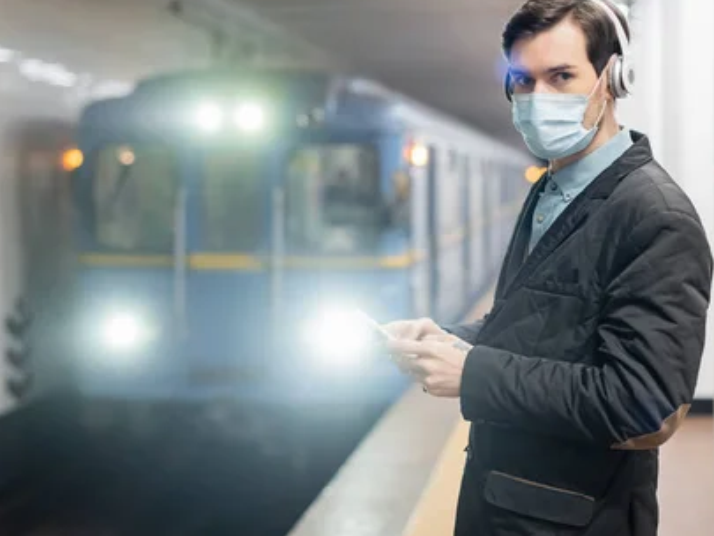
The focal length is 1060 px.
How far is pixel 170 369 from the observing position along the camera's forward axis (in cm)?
774

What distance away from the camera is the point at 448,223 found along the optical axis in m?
10.6

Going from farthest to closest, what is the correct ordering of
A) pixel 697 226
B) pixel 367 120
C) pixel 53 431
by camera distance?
pixel 53 431 → pixel 367 120 → pixel 697 226

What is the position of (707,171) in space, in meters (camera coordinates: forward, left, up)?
(7.15, -2.41, 0.66)

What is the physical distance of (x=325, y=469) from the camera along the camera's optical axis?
27.4 feet

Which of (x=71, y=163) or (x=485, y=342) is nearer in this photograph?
(x=485, y=342)

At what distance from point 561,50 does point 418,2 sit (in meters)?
10.9

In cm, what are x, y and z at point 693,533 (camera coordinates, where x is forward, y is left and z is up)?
(486, -156, -123)

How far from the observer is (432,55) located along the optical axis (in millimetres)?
17620

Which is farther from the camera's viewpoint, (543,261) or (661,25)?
(661,25)

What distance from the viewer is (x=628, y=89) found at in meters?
2.09

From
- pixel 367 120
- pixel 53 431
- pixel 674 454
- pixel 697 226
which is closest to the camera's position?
pixel 697 226

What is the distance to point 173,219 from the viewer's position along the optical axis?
781 centimetres

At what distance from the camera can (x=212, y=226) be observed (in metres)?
7.82

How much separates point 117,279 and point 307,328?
1.47 m

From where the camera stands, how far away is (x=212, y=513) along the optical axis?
7.50m

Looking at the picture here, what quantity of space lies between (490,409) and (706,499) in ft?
12.8

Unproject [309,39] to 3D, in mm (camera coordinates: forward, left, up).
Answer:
(15899, 718, 3446)

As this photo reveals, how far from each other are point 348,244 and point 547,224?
18.1 ft

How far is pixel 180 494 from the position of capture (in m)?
7.96

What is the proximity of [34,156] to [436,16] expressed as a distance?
21.6 ft

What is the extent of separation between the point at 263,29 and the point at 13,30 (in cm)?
655

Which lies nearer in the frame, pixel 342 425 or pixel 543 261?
pixel 543 261
